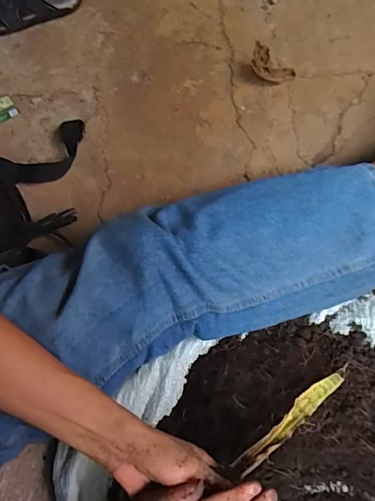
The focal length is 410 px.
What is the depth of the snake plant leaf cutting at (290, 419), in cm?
41.6
